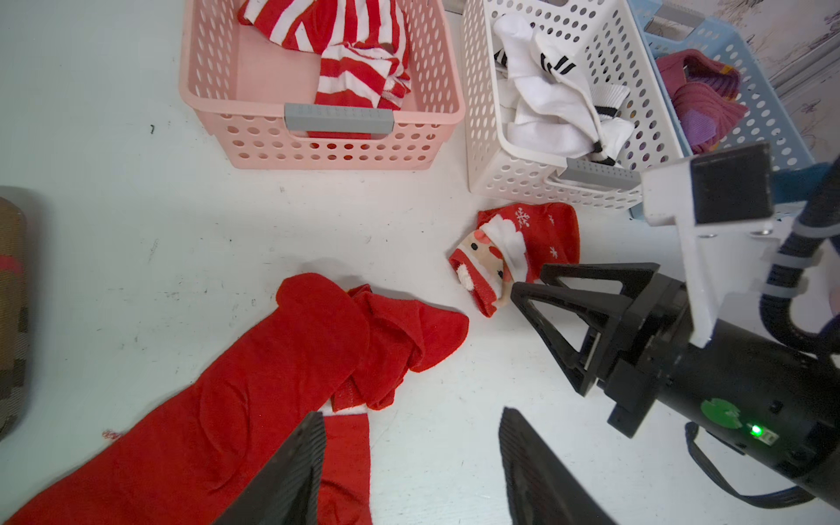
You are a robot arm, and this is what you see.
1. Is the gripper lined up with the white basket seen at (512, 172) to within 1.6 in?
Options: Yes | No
No
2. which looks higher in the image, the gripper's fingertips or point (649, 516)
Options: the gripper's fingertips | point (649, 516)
the gripper's fingertips
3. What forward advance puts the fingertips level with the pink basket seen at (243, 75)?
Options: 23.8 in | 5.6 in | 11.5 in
11.5 in
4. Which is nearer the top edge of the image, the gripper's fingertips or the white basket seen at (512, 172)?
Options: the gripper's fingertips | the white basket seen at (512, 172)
the white basket seen at (512, 172)
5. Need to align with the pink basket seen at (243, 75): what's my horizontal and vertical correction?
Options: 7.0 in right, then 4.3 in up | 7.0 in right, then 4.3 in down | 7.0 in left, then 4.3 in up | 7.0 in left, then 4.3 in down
7.0 in left, then 4.3 in up
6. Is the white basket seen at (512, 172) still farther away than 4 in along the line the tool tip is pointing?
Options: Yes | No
Yes
